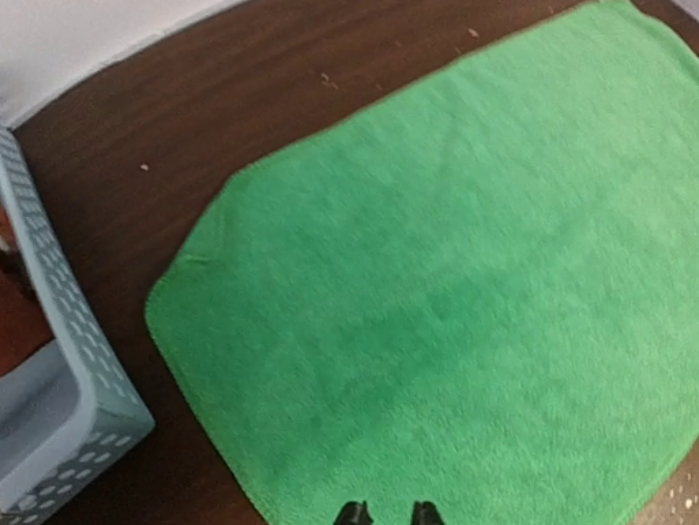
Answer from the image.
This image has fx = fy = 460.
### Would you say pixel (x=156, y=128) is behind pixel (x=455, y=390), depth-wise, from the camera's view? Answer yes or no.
yes

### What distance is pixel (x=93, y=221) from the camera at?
10.6 inches

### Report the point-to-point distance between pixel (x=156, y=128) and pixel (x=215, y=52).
3.4 inches

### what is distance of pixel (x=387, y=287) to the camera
9.7 inches

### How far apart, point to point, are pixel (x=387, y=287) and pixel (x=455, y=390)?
2.6 inches

